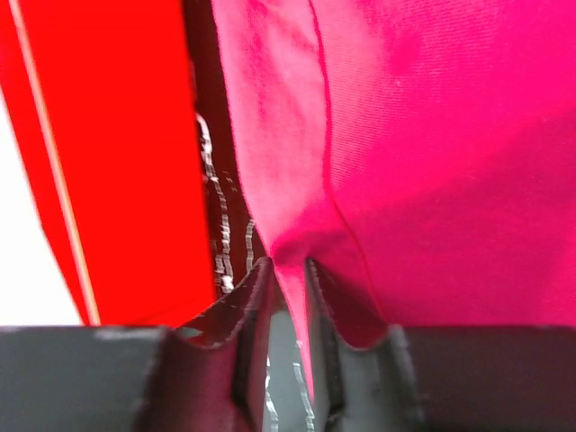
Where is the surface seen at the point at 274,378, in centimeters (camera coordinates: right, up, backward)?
(-1.1, -9.5, -21.1)

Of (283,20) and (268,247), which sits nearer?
(283,20)

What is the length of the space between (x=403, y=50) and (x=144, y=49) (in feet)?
0.436

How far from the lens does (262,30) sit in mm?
134

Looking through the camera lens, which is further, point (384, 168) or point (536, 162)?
point (384, 168)

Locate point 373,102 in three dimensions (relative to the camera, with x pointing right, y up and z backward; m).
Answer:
(0.026, 0.037, -0.112)

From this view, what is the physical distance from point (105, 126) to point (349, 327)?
151 millimetres

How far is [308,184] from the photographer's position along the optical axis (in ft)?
0.448

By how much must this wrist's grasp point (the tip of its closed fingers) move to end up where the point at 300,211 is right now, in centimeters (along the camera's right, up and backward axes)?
(0.5, 2.3, 0.8)

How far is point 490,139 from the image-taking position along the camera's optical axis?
0.306ft

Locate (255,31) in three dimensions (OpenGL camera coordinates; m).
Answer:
(-0.014, 0.073, -0.136)

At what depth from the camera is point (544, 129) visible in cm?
8.6

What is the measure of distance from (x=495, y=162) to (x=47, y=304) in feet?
2.146

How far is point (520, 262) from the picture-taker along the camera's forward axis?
0.320 feet

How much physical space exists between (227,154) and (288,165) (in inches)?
2.47

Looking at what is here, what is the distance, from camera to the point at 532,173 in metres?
0.090

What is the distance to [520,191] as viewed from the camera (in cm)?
9.3

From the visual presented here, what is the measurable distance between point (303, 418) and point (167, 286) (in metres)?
0.108

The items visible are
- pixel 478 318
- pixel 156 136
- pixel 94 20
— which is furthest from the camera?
pixel 156 136

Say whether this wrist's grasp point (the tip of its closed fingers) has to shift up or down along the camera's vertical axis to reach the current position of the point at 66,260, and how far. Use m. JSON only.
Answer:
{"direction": "down", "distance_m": 0.028}

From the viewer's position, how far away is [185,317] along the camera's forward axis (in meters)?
0.222

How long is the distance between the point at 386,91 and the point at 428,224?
0.143 feet

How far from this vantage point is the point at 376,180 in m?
0.117

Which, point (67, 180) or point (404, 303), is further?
point (67, 180)

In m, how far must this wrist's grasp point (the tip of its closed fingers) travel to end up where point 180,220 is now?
0.089

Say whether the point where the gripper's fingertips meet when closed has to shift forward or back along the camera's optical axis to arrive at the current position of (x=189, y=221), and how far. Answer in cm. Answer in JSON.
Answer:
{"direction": "forward", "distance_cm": 6.3}

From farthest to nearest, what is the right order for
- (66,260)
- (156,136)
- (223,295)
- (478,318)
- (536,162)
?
(66,260) → (223,295) → (156,136) → (478,318) → (536,162)
